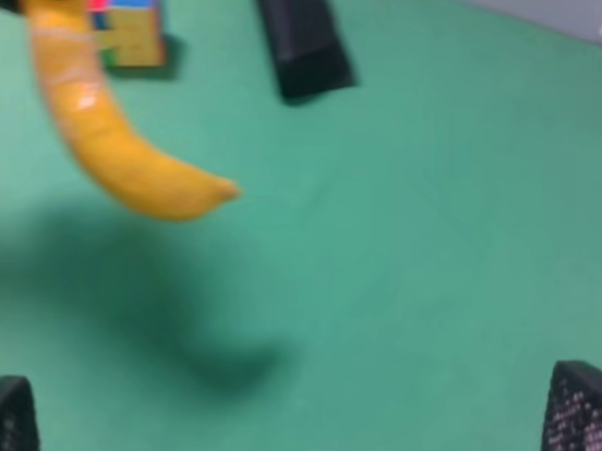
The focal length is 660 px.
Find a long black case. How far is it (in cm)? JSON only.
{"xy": [301, 29], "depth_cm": 55.1}
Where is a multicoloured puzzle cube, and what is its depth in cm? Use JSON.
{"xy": [129, 19], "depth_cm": 56.2}
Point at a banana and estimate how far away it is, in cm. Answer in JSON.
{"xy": [100, 133], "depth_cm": 32.7}
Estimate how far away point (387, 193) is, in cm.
48.6
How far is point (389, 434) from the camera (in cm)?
36.7
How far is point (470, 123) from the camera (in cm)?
53.6
